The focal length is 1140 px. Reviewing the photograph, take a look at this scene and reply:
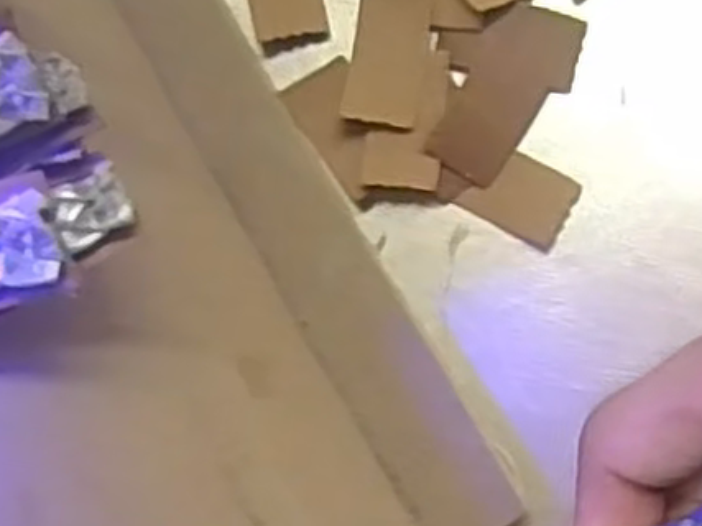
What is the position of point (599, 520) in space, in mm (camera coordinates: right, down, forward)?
(45, 47, 202)

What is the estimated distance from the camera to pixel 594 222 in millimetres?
288

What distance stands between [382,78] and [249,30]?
38mm

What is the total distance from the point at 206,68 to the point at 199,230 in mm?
52

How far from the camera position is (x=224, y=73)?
0.990 feet

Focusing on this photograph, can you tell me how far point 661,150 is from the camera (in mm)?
285

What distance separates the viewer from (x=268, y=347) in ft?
0.881

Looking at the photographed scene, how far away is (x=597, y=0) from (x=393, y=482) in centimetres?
13.3

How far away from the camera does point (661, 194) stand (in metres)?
0.285

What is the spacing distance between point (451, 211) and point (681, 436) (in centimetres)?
11.8

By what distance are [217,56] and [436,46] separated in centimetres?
5.6

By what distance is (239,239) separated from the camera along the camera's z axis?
0.940ft

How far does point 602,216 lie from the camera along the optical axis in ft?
0.943

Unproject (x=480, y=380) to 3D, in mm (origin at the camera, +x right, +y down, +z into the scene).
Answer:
(34, 30, 288)

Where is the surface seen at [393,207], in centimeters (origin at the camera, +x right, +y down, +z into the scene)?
(1.2, -1.4, 30.0)

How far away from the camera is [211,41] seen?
0.304m

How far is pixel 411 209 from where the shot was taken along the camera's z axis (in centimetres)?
29.9
